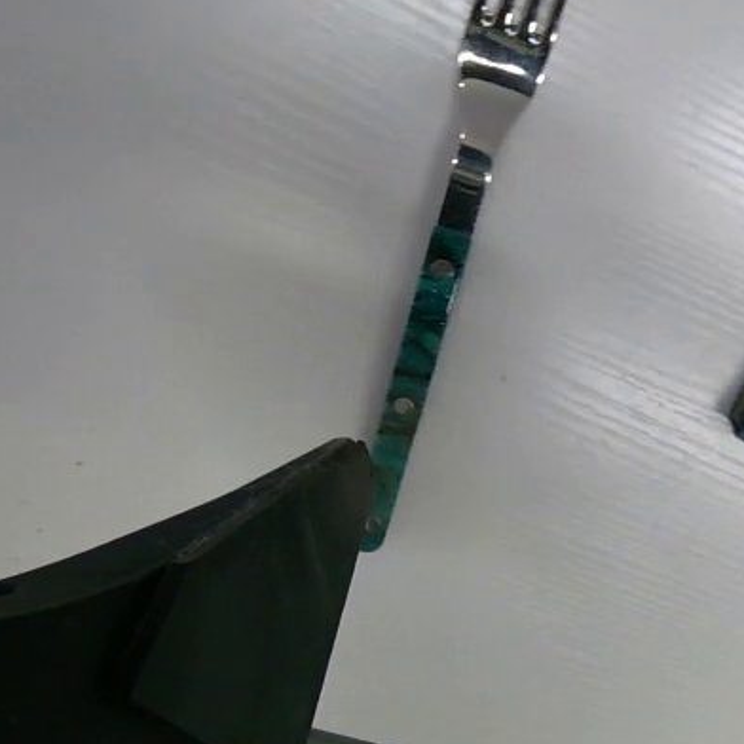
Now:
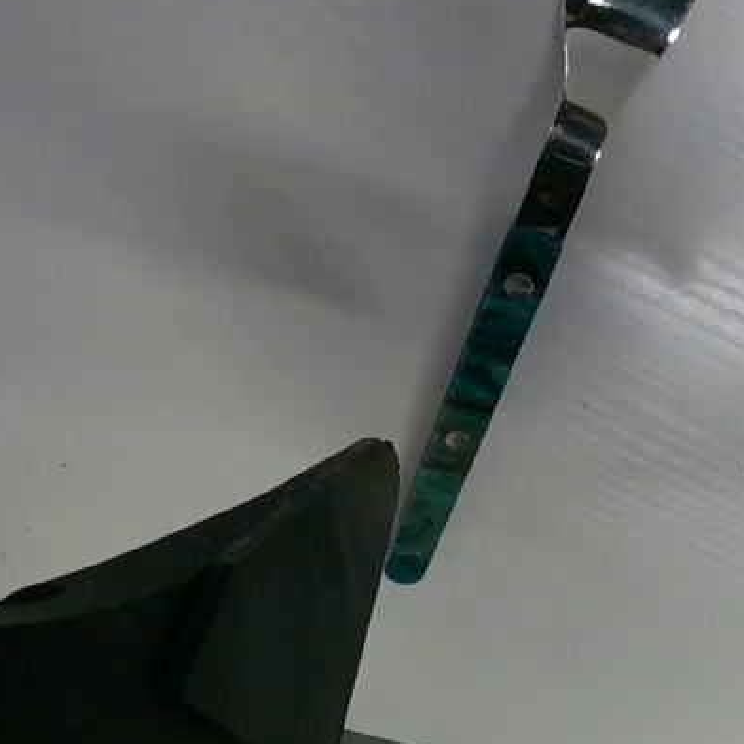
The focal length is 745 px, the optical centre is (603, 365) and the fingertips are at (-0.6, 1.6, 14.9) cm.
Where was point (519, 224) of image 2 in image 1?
[439, 226]
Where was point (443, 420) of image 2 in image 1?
[390, 389]
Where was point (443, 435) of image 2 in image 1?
[391, 403]
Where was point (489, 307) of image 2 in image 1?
[420, 288]
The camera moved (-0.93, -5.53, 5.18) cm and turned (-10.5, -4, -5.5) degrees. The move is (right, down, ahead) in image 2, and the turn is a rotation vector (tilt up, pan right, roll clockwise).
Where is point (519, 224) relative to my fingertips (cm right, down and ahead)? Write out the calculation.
Same point in image 1: (439, 226)
Lens distortion: small
With the camera's turn undone = (439, 226) rotated by (10.5, 4, 5.5) degrees = (507, 67)
Shift in y = 67 - 224 = -157 px
Pixels from centre = 67 - 365 = -298 px
Depth = (focal length * move down - pixels from centre * move ahead) / shift = (745 * (-5.53) - (-298) * 5.18) / (-157) = (-4119.85 - (-1543.64)) / (-157) = -2576.21 / (-157) = 16.4 cm
Right of the camera = (x - centre x) * depth / focal length = (519 - 603) * 16.4 / 745 = -1.8 cm
Down from the camera = (y - centre y) * depth / focal length = (224 - 365) * 16.4 / 745 = -3.1 cm
From the fingertips = (right, down, depth) - fingertips = (-1.8, -3.1, 16.4) - (-0.6, 1.6, 14.9) = (-1.2, -4.7, 1.5) cm
Is that point where the fingertips would close? no
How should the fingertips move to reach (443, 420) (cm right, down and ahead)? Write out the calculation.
Same point in image 1: (390, 389)
Lens distortion: small
With the camera's turn undone = (390, 389) rotated by (10.5, 4, 5.5) degrees = (448, 234)
Shift in y = 234 - 420 = -186 px
Pixels from centre = 234 - 365 = -131 px
Depth = (focal length * move down - pixels from centre * move ahead) / shift = (745 * (-5.53) - (-131) * 5.18) / (-186) = (-4119.85 - (-678.58)) / (-186) = -3441.27 / (-186) = 18.5 cm
Right of the camera = (x - centre x) * depth / focal length = (443 - 603) * 18.5 / 745 = -4.0 cm
Down from the camera = (y - centre y) * depth / focal length = (420 - 365) * 18.5 / 745 = 1.4 cm
From the fingertips = (right, down, depth) - fingertips = (-4.0, 1.4, 18.5) - (-0.6, 1.6, 14.9) = (-3.4, -0.2, 3.6) cm
Is that point where the fingertips would close? no
